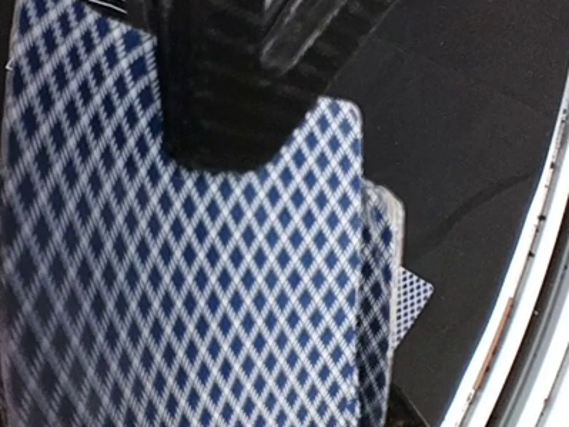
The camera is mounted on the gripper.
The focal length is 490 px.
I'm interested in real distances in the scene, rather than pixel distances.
Q1. how far the spot at pixel [562, 44] from the spot at pixel [542, 213]
Write numbers in words.
A1. twelve centimetres

Q2. I want to know how far the spot at pixel [539, 404] is from the camera. Write numbers in words.
A2. twenty-four centimetres

Q3. Say how much deeper the spot at pixel [562, 44] sits than the spot at pixel [133, 356]. Write numbers in words.
A3. twenty-two centimetres

Q4. Guess how far the spot at pixel [377, 116] is from the lens. Write numbers in words.
A4. twenty-seven centimetres

Q5. If I drew a straight line from the spot at pixel [539, 404] to the spot at pixel [133, 356], how long would it be? Write numbers in words.
A5. twenty-six centimetres

Q6. Is the spot at pixel [481, 212] located more distant from the camera compared to the spot at pixel [133, 166]? Reply YES or NO.
A6. YES

Q7. does the camera sit more than 30 centimetres from the spot at pixel [542, 213]
Reply YES or NO.
A7. NO

Q8. How distant is the spot at pixel [377, 116] from the spot at pixel [133, 166]? Write numbers in words.
A8. twenty-three centimetres

